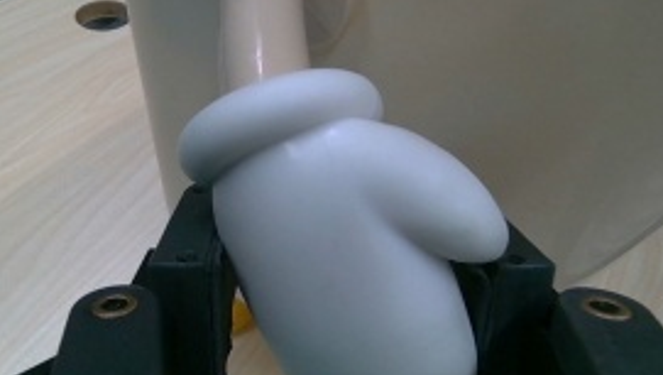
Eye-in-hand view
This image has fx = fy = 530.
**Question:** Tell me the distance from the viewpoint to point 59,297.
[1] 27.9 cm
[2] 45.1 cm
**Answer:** 1

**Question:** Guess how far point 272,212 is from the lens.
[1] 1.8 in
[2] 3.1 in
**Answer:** 2

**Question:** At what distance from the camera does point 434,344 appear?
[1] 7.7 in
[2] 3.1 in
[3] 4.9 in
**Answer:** 2

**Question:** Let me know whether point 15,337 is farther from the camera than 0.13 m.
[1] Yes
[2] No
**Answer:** 1

